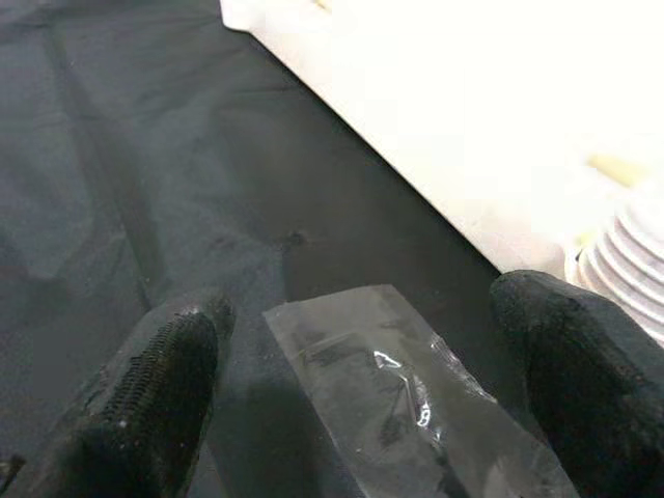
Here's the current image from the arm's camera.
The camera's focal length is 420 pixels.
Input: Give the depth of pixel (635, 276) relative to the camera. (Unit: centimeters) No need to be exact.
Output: 12 cm
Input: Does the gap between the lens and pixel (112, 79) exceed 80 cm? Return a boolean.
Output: False
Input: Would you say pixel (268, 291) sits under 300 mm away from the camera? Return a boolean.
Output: True
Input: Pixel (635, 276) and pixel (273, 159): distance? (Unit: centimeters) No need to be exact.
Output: 19 cm
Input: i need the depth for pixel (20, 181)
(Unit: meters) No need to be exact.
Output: 0.21 m
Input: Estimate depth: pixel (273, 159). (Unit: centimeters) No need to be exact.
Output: 25 cm
